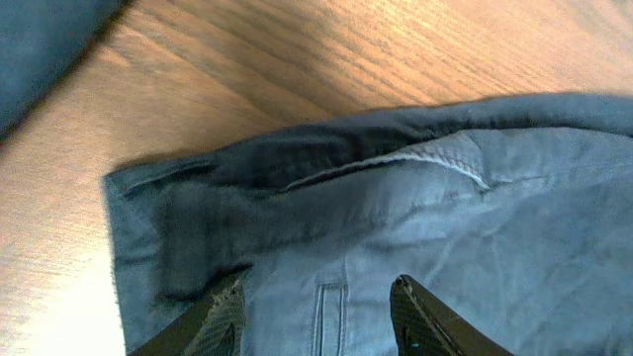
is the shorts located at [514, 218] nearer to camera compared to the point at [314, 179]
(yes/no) No
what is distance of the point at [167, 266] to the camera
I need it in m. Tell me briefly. The point at [167, 266] sits 0.171 m from the camera.
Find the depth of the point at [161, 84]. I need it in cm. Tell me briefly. In camera coordinates, the point at [161, 84] has a depth of 17.8 cm.
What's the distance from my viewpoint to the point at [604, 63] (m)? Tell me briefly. Relative to the camera, the point at [604, 63] sits at a depth of 0.323 m.
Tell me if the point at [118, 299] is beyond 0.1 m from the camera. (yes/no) Yes
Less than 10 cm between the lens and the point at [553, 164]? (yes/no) No
